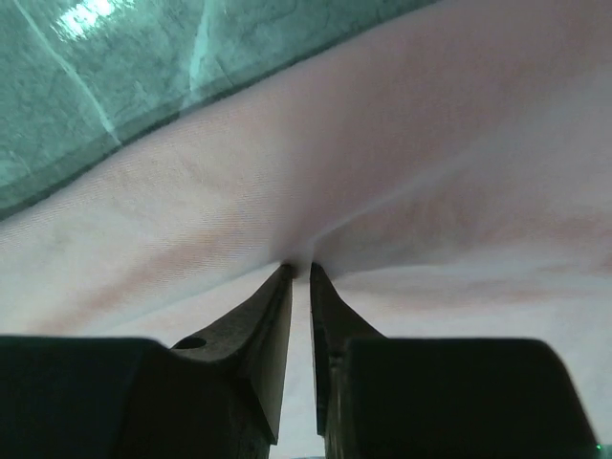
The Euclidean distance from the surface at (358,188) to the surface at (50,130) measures 9cm.
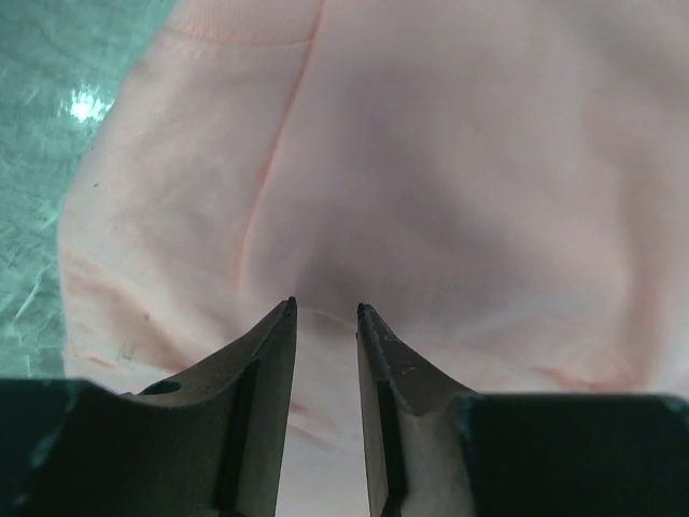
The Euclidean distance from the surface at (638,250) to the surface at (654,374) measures 6cm.
